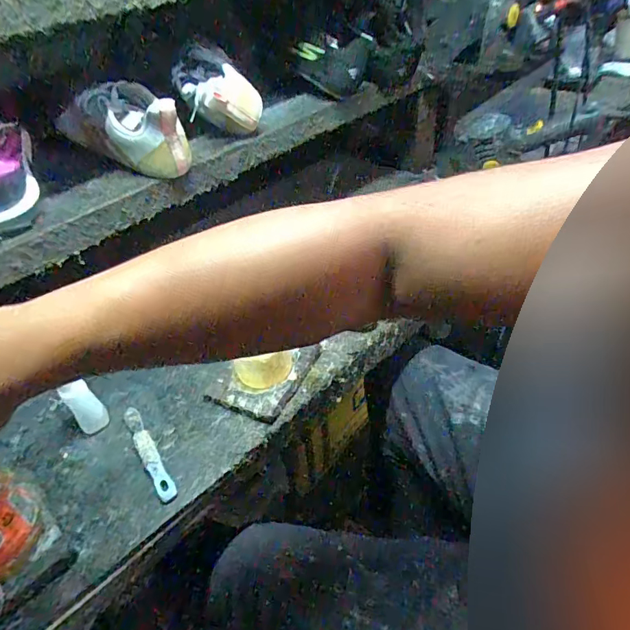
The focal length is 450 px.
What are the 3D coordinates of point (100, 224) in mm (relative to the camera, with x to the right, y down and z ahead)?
(-240, -101, 501)

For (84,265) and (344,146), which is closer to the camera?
(84,265)

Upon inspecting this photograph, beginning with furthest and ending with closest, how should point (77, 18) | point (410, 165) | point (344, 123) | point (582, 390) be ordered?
point (410, 165), point (344, 123), point (582, 390), point (77, 18)

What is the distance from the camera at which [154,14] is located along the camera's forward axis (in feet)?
1.520

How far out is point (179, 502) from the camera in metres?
0.434

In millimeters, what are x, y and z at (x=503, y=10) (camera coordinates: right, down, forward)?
(261, -422, 621)

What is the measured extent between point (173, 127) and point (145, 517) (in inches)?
16.13

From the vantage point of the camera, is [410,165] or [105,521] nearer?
[105,521]

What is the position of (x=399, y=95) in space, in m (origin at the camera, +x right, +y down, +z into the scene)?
(0.144, -0.376, 0.767)

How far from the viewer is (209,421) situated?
1.671ft

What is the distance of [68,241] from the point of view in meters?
0.486

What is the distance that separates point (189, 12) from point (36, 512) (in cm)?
53.4

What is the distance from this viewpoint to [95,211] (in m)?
0.493

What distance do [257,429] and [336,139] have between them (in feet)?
1.532

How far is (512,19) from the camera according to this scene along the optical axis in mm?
636

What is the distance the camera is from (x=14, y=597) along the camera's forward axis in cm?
38.4

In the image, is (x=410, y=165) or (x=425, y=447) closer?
(x=425, y=447)

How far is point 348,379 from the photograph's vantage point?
0.557m

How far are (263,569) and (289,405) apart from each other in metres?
0.185

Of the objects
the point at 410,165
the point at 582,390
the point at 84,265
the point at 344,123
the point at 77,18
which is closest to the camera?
the point at 77,18

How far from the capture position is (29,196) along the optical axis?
467mm

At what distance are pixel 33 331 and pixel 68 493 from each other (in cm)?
28.0

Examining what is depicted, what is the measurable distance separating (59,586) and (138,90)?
516 mm
